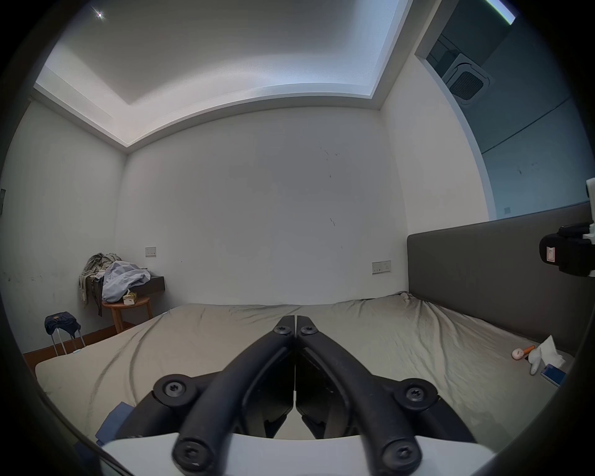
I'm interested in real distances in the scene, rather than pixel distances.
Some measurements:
- the spot at (356, 275) ↔ the spot at (340, 253) distance: 0.7 feet.
- the spot at (354, 190) z distance from camera: 4.6 feet.
- lens-to-spot at (244, 256) distance: 4.5 feet.
- depth of the spot at (281, 146): 4.7 feet.
